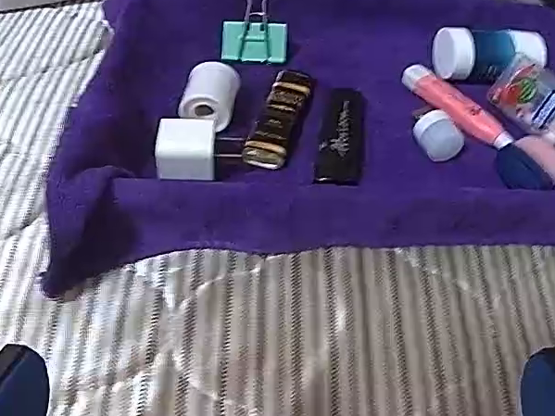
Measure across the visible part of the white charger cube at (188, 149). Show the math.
True size ≈ 3.0 cm
Opposite edges: (155, 148), (214, 150)
Size in pixels = sqrt((214 - 155)^2 + (150 - 148)^2) = 59 px
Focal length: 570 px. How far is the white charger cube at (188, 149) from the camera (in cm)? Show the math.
Distance from the camera = focal length * true size / size in pixels = 570 * 3.0 / 59 = 29.0 cm
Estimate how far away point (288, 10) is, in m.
0.397
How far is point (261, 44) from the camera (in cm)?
36.4
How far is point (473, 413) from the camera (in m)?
0.222
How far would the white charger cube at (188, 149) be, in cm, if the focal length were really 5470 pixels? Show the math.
Distance from the camera = focal length * true size / size in pixels = 5470 * 3.0 / 59 = 278.1 cm
